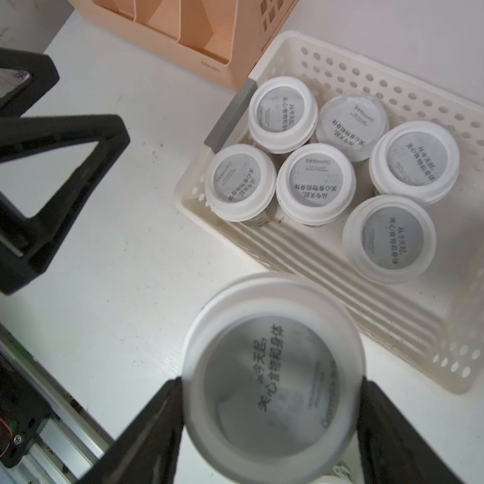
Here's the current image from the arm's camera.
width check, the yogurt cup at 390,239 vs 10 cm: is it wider No.
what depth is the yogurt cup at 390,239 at 23.1 cm.
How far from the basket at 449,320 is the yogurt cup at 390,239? 11.1 cm.
